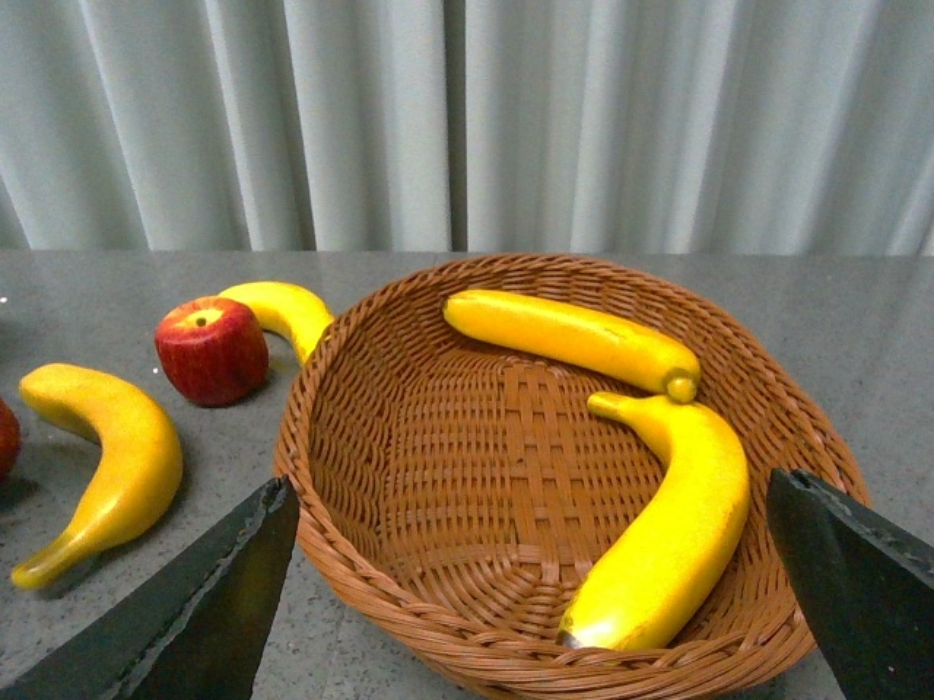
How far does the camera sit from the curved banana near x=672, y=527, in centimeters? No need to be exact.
It's roughly 24 cm from the lens.
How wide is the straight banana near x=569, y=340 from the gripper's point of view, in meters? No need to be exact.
Just about 0.04 m.
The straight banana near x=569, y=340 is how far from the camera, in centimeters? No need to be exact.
39 cm, roughly.
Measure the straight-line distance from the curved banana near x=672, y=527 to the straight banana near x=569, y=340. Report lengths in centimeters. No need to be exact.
Roughly 17 cm.
